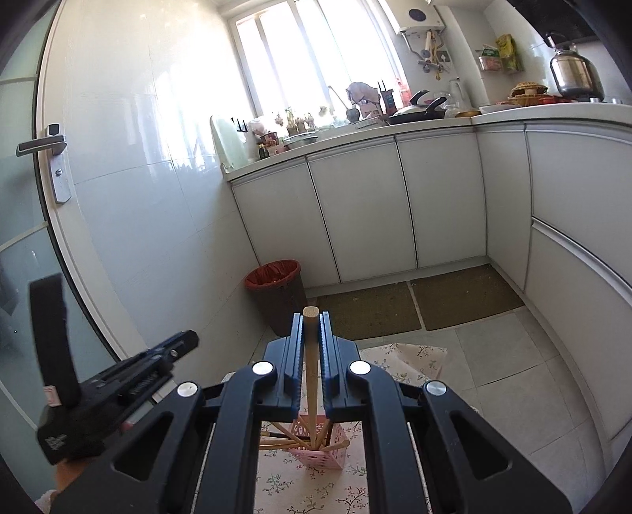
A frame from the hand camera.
How far from the camera would you say the spot at 465,81 is, in inches?
38.3 inches

How much is the distance from the spot at 465,81 to the spot at 267,140, in inches?
54.8 inches

Which is at a greater distance from the camera, the spot at 273,396 or the spot at 201,323?
the spot at 201,323

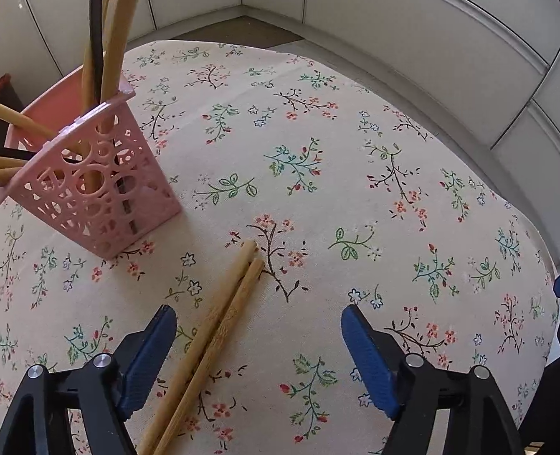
How far from the camera would you say the spot at 467,247 is, in inches?
6.6 inches

How much is the distance from the spot at 145,158 to the spot at 259,377, in inches?
5.2 inches

Which is at a greater distance from the camera, the spot at 94,125 or the spot at 259,377?
the spot at 259,377

